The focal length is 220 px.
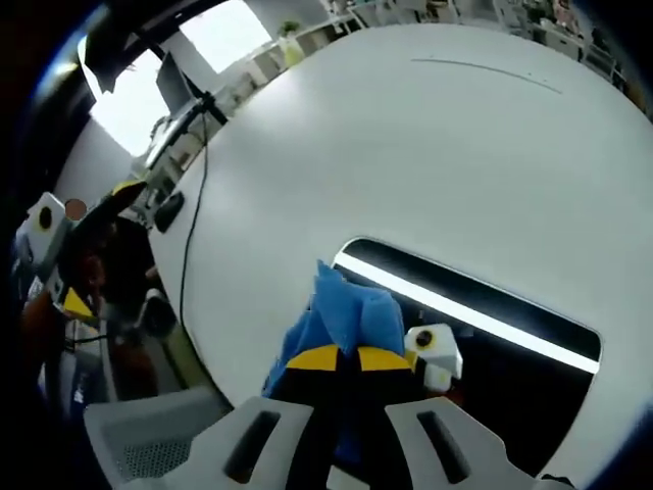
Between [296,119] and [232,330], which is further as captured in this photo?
[296,119]

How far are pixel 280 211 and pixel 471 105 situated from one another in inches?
10.29

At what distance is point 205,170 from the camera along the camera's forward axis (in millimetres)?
366

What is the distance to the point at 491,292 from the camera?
0.359ft

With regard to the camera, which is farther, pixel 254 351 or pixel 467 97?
pixel 467 97

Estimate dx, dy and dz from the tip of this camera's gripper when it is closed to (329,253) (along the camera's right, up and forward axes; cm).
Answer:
(-1.8, 5.3, 4.3)

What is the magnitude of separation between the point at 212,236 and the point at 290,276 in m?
0.15

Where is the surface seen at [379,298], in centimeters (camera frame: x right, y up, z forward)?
(2.2, -2.6, 11.1)

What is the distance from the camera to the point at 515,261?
11.1cm

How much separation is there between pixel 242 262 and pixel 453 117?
0.912ft

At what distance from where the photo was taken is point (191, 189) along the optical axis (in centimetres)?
36.7

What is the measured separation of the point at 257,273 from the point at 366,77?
0.36 meters

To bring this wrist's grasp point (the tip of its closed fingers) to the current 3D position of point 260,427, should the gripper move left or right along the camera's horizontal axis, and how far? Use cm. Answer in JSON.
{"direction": "left", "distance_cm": 3.5}

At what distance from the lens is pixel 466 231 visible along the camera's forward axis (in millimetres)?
134

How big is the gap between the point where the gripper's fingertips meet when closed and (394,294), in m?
0.04

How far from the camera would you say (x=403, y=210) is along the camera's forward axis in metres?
0.16

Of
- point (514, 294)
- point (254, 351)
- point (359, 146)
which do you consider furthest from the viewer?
point (359, 146)

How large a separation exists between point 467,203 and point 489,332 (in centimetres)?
9.5

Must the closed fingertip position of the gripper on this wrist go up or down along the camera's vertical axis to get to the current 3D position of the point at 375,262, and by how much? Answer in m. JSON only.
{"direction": "up", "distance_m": 0.046}

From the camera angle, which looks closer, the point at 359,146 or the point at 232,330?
the point at 232,330

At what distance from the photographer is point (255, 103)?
0.45 meters

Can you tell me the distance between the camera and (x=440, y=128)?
0.591 feet

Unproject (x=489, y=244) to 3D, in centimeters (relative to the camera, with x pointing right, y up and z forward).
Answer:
(10.7, 0.4, 12.4)

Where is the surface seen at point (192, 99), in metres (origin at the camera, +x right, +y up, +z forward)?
(-0.459, 0.479, 0.438)

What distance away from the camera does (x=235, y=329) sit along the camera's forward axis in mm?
177

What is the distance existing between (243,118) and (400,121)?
413mm

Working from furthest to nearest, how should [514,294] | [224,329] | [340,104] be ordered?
1. [340,104]
2. [224,329]
3. [514,294]
